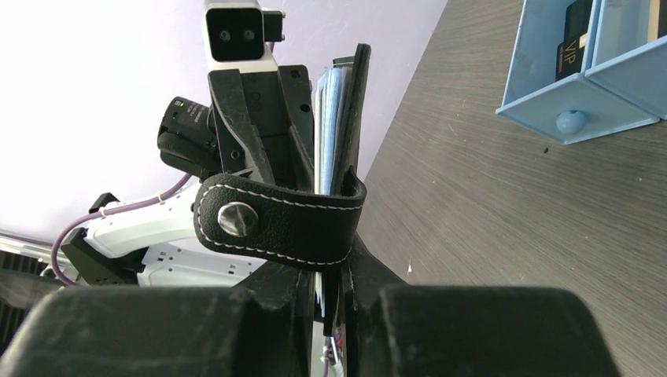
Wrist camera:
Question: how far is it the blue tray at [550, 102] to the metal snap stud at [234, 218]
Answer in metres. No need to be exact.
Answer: 0.26 m

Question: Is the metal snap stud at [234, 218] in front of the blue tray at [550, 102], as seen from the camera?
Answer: Yep

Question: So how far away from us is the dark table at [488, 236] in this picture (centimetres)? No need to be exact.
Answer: 35 cm

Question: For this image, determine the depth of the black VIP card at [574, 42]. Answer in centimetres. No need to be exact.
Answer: 29 cm

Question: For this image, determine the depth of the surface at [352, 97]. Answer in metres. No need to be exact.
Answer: 0.09 m

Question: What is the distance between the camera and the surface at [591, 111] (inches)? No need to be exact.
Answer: 10 in

